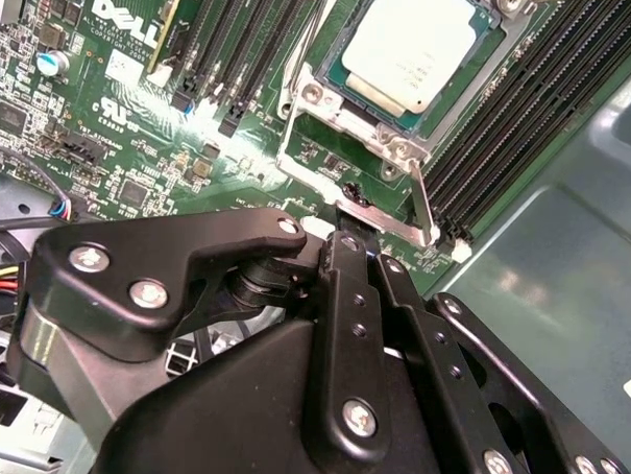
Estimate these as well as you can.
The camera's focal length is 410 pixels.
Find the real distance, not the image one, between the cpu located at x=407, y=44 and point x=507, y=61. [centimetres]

Taking depth into account, the cpu located at x=407, y=44 and point x=507, y=61 are 4.6 cm apart.

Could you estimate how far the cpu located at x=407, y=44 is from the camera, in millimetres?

The depth of the cpu located at x=407, y=44 is 162 mm.

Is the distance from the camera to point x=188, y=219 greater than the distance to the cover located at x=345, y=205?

Nope

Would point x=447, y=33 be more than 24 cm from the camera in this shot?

Nope

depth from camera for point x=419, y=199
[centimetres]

In this image, the depth of point x=419, y=199 is roughly 18.7 cm.

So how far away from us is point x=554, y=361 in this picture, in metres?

Seen from the camera, point x=554, y=361 lies at a depth of 0.151 m.

